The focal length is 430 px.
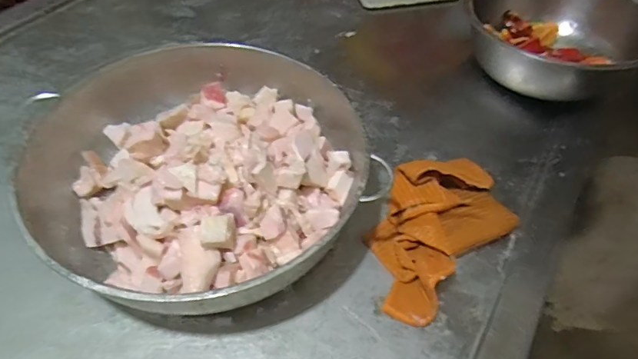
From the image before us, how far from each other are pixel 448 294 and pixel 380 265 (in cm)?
9.3

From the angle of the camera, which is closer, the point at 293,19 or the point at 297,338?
the point at 297,338

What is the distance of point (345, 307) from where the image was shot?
51.9cm

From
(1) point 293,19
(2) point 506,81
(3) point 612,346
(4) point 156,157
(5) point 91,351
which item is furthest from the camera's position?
(3) point 612,346

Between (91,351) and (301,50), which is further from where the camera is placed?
(301,50)

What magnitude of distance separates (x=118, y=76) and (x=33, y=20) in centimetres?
38.0

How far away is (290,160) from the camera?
540 millimetres

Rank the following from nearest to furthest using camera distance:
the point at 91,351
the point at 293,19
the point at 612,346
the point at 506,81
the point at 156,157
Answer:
the point at 91,351 → the point at 156,157 → the point at 506,81 → the point at 293,19 → the point at 612,346

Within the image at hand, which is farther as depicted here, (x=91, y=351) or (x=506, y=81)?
(x=506, y=81)

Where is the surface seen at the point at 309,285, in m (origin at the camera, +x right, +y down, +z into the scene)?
(-0.012, 0.133, 0.536)

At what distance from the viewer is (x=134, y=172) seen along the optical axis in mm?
567

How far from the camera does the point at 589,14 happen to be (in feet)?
2.588

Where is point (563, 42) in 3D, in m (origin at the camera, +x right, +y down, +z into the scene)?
(0.478, -0.266, 0.843)

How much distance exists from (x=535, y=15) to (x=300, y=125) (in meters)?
0.545

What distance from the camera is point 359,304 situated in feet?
1.702

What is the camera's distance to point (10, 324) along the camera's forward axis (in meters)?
0.494

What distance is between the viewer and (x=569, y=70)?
68.3 cm

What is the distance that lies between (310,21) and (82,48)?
1.382 feet

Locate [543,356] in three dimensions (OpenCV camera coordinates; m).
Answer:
(0.655, 0.515, 1.225)

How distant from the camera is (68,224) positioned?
551 mm

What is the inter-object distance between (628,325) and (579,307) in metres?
0.145

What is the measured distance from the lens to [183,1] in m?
0.904

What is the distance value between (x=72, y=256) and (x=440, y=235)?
0.465 meters
